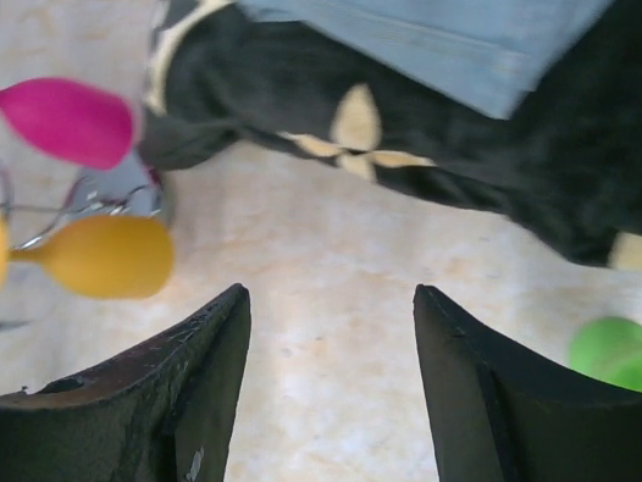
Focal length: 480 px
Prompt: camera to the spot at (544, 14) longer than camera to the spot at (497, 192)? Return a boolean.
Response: false

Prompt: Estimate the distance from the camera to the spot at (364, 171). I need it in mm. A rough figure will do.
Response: ~411 mm

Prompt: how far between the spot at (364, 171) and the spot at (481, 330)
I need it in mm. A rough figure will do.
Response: ~316 mm

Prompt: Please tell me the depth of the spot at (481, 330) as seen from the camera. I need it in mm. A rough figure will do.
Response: ~105 mm

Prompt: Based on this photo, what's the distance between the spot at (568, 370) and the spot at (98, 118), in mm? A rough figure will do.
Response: ~471 mm

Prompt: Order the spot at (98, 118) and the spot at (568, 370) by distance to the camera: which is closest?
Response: the spot at (568, 370)

